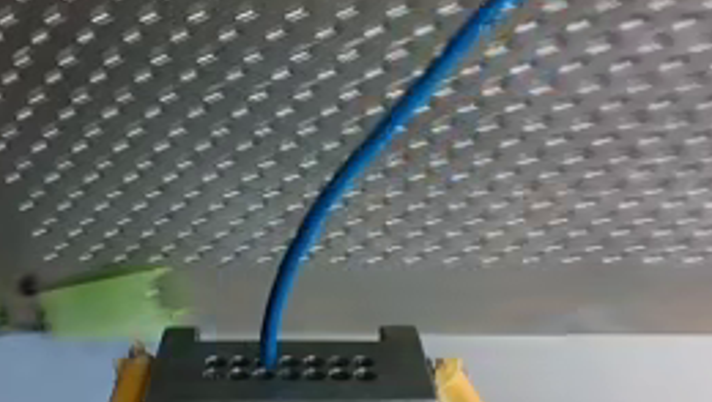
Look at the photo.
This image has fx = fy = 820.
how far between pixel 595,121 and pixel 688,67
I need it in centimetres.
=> 4.1 centimetres
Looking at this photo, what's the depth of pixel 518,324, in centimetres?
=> About 48.1 centimetres.
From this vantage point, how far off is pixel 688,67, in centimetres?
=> Maybe 35.9 centimetres.
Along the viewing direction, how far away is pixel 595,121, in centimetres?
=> I'd say 37.8 centimetres.
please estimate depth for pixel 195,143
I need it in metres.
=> 0.385 metres.
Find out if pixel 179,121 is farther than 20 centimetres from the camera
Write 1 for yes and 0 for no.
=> 1
